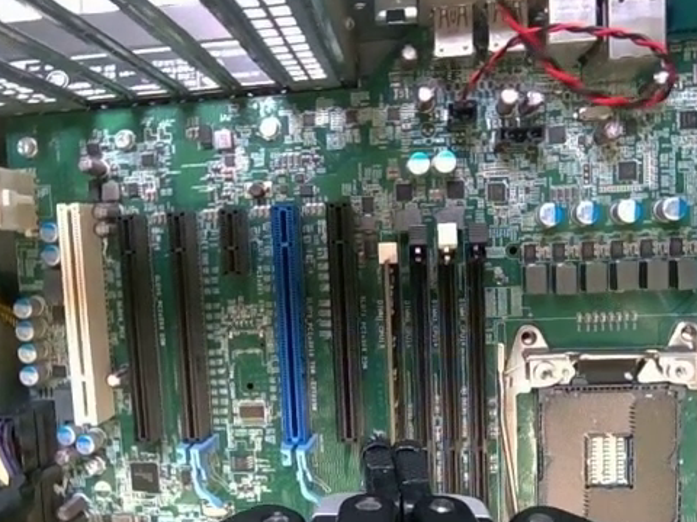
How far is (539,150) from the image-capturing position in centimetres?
20.9

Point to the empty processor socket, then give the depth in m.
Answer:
(606,435), 0.207 m

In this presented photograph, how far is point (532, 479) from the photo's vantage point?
8.27 inches

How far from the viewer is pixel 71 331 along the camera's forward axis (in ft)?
0.708

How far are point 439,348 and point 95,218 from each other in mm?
140

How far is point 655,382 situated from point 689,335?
2.1 cm

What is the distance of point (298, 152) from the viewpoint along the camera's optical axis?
0.219 metres

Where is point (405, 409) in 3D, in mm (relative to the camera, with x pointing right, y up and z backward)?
(22, -56, -214)

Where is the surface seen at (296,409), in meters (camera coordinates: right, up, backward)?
(-0.020, -0.056, -0.214)

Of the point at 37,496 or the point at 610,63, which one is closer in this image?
the point at 610,63

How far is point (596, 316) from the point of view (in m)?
0.207

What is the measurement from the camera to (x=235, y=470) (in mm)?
224

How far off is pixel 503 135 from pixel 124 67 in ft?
0.423

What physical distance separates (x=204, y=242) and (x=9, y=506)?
0.111 meters

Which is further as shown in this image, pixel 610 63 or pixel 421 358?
pixel 421 358

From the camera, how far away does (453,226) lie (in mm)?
195

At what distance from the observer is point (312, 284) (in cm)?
21.9
